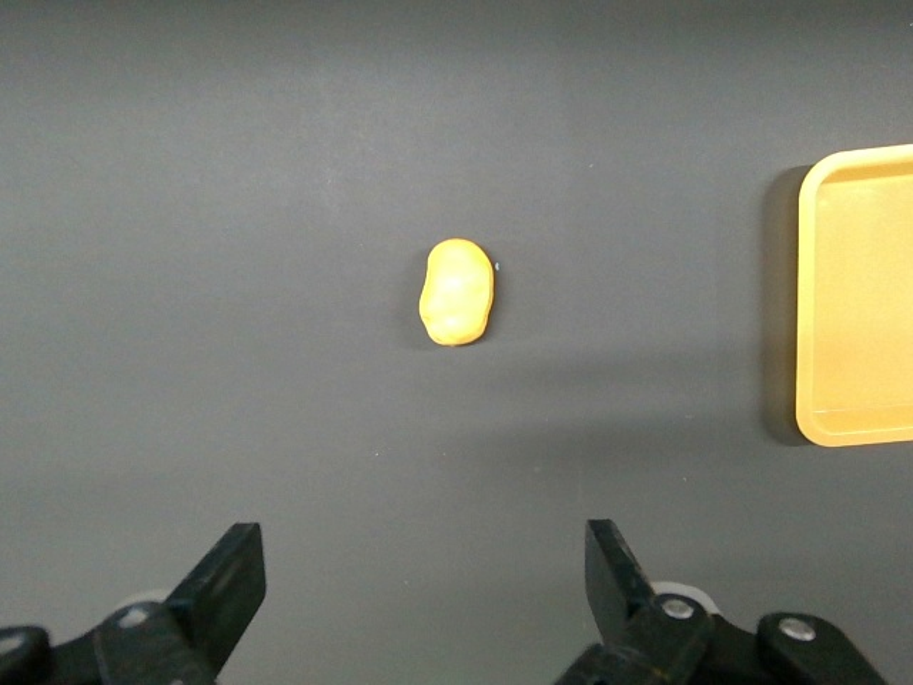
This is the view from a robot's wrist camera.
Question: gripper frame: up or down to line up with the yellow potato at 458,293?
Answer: up

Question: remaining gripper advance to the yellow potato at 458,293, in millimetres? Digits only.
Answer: 307

